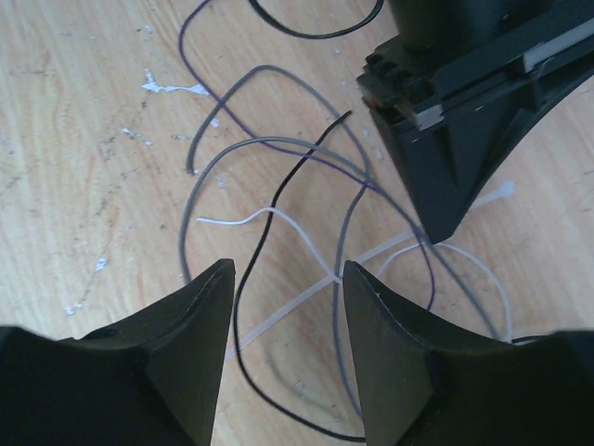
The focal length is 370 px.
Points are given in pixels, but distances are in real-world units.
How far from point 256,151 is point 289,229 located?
0.05m

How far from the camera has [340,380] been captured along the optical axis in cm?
21.8

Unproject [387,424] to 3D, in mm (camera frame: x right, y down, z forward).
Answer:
(19, 43, 79)

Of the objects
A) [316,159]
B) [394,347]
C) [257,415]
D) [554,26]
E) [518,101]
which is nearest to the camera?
[394,347]

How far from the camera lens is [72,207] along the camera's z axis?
207 millimetres

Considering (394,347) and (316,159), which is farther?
(316,159)

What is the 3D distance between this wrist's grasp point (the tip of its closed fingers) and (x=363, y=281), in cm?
4.3

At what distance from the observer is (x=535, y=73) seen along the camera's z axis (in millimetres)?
134

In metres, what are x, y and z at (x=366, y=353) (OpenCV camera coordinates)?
(0.019, 0.036, 0.102)

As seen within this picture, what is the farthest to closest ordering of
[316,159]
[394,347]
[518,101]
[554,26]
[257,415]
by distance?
[316,159] > [257,415] > [518,101] > [554,26] > [394,347]

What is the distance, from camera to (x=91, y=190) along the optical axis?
21.0 centimetres

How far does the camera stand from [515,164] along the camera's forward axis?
0.869ft

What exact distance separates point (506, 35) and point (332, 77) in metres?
0.14

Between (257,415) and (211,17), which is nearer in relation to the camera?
(257,415)

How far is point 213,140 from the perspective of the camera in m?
0.23

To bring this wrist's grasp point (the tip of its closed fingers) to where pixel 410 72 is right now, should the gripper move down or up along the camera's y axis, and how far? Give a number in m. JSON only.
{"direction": "up", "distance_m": 0.078}

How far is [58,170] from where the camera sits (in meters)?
0.21

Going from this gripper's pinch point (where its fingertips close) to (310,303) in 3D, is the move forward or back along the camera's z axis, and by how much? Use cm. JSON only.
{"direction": "forward", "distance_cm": 7.3}

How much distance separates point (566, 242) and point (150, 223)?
286 millimetres

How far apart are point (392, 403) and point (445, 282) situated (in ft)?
0.60

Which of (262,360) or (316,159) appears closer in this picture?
(262,360)

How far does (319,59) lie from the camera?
0.823ft

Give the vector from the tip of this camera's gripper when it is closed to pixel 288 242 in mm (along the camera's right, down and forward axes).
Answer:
(-1, -7, 77)

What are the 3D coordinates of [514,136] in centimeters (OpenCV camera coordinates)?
(9.9, -4.1, 16.6)

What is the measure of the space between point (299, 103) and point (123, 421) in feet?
0.71

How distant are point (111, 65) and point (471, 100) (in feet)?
0.68

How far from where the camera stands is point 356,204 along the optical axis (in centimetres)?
23.8
